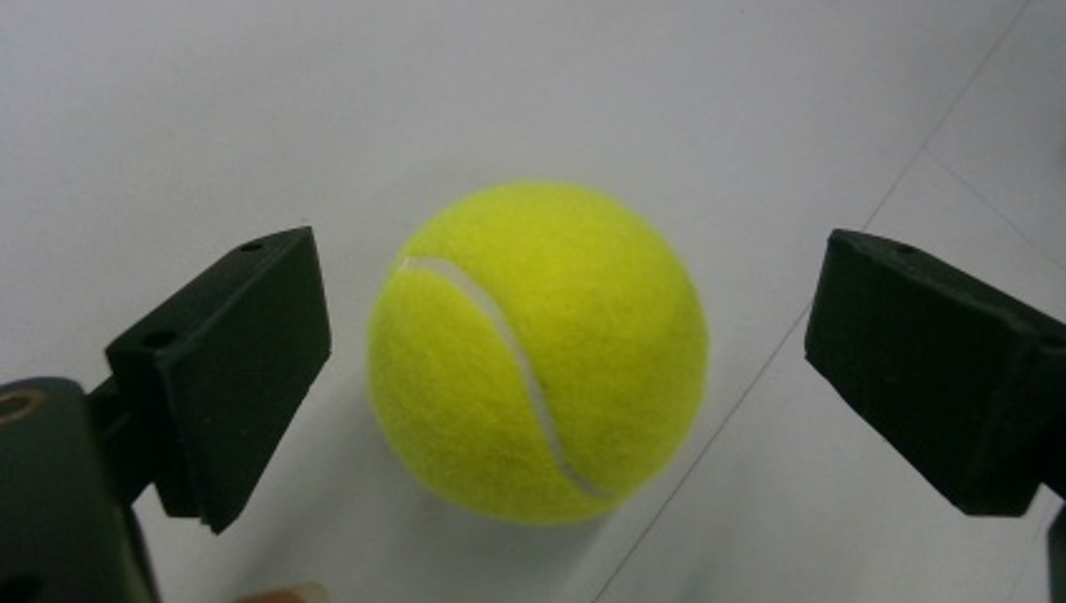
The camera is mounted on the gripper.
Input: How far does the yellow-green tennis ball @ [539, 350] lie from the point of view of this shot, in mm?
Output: 81 millimetres or so.
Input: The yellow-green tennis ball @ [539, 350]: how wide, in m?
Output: Roughly 0.058 metres.
